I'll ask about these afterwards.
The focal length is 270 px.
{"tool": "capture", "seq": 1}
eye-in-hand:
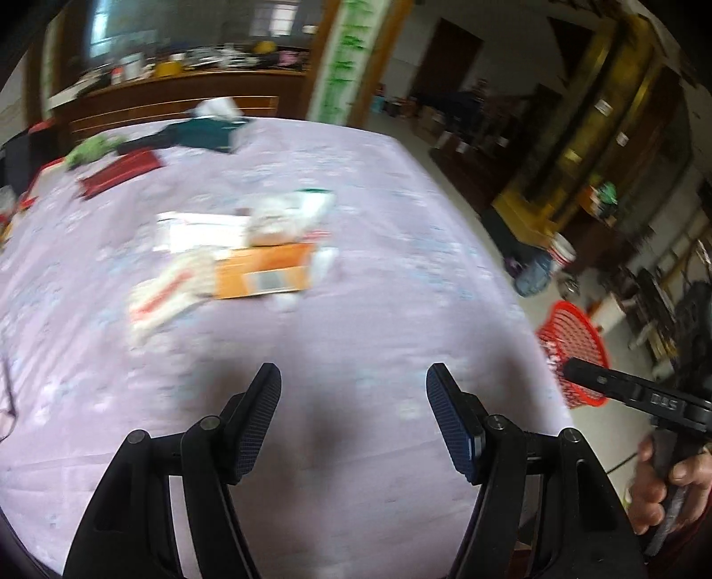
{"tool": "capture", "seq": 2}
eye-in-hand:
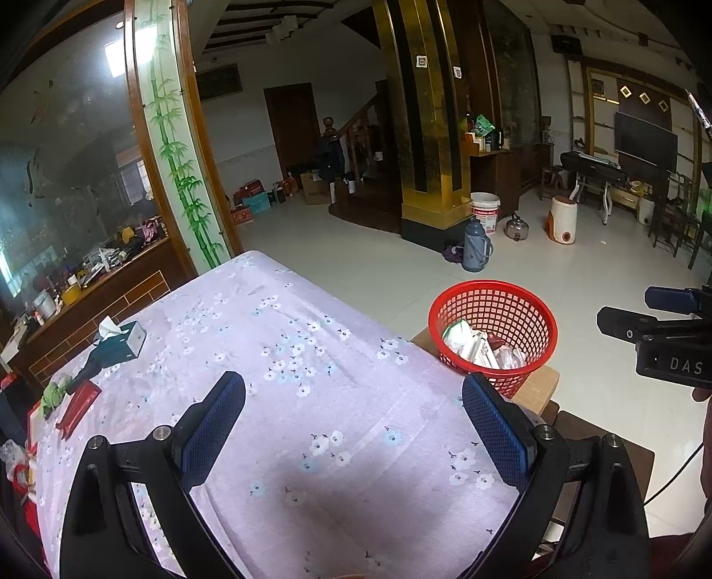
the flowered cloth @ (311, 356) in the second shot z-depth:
0.420 m.
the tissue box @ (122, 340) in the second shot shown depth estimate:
0.449 m.
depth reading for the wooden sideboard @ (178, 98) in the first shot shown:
0.659 m.
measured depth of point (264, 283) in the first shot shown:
0.239 m.
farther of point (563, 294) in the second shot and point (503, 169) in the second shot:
Point (503, 169) in the second shot.
